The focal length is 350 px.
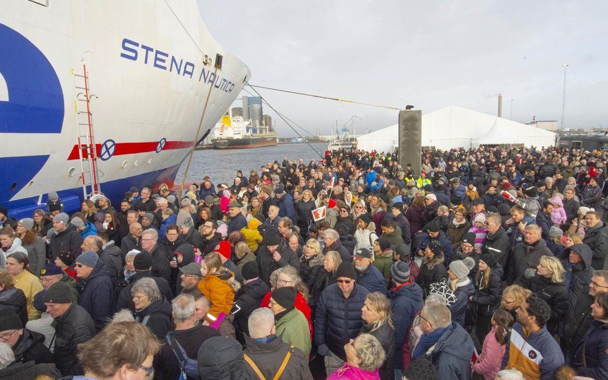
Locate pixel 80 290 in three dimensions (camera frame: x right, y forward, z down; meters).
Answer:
(-2.54, 4.17, 1.14)

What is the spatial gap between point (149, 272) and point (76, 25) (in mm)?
6480

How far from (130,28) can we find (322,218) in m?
6.96

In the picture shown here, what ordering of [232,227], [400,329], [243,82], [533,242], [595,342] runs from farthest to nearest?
[243,82]
[232,227]
[533,242]
[400,329]
[595,342]

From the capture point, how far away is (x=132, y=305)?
3.70 metres

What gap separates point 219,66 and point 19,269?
10359mm

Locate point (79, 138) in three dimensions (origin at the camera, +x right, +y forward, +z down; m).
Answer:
(-5.13, 8.26, -1.18)

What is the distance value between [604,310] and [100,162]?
9.98 metres

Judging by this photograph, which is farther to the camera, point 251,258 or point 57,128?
point 57,128

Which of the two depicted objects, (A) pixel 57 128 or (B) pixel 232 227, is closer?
(B) pixel 232 227

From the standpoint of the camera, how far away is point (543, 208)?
24.2 feet

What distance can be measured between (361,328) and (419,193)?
4685 mm

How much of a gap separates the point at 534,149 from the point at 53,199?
2757 centimetres

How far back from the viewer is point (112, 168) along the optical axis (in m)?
9.58

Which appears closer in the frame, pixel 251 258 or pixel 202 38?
pixel 251 258

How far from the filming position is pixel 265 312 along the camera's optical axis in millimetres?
2474

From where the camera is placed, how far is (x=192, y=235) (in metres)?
5.61

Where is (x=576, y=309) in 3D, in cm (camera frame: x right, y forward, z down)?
(258, 326, 113)

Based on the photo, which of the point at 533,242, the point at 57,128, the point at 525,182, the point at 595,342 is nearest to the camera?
the point at 595,342

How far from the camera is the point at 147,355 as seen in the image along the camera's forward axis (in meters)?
2.04

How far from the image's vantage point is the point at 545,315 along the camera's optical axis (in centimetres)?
262

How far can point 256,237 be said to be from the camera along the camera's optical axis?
5.61 meters

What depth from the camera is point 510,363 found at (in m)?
2.85
